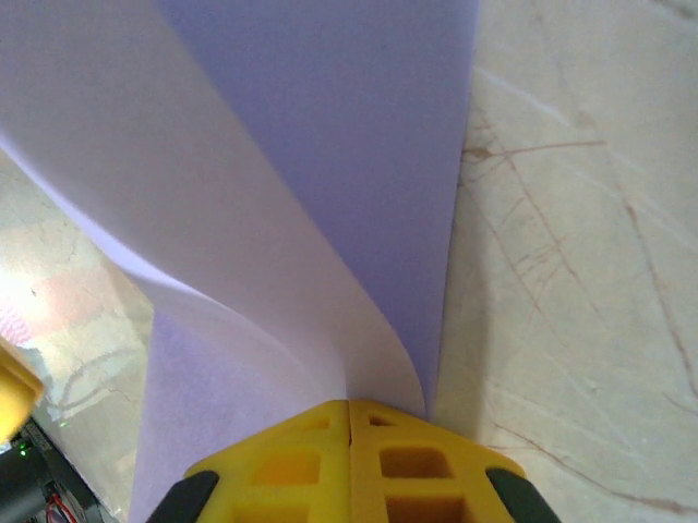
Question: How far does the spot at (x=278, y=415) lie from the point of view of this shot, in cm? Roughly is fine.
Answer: 11 centimeters from the camera.

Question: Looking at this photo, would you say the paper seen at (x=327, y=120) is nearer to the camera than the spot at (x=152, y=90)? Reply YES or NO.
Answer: YES.

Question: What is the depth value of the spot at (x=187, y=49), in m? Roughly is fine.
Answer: About 0.08 meters.

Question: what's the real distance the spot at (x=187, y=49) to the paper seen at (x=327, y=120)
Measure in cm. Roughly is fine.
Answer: I get 3 centimeters.

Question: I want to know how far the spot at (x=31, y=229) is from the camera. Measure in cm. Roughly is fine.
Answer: Close to 20 centimeters.

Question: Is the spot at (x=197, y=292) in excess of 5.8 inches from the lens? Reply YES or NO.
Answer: NO.

